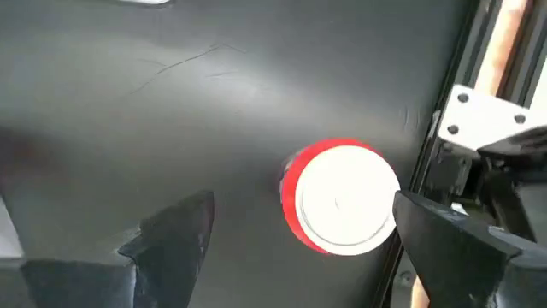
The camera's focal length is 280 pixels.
> Is the loose red soda can @ (339,210) out of reach for the gripper fingertips if they can only go 1cm in a straight line? Yes or no?
Yes
> So in this frame, is the gripper off to the right or the left of the metal bracket @ (483,111)?
Left
> In the image, going from the loose red soda can @ (339,210) to the metal bracket @ (483,111), is the direction up or down?
Up
> Seen from the camera, does the metal bracket @ (483,111) appear closer or farther than the loose red soda can @ (339,210)?
Farther
